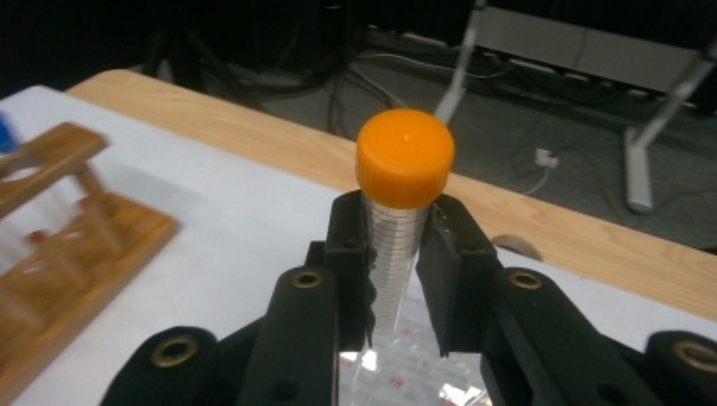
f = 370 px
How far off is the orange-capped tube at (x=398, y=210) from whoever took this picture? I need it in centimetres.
7.3 centimetres
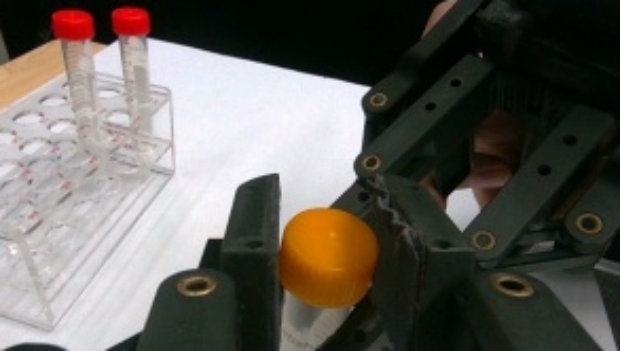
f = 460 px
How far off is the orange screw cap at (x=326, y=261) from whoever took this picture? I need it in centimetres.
9.4 centimetres
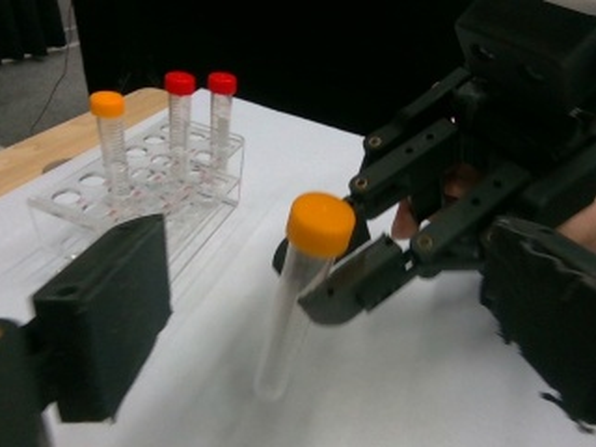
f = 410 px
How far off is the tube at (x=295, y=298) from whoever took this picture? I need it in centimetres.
15.0 centimetres
